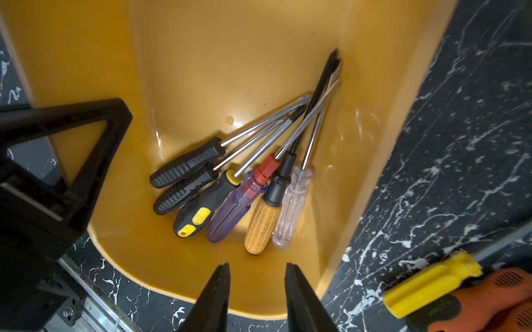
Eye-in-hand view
1. Splitting the image down the middle and listing items per half, on which half's list, left or right, does the yellow handle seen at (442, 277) appear?
right
2. Is more or less of the yellow handle found on the photo's right half than on its left half?
more
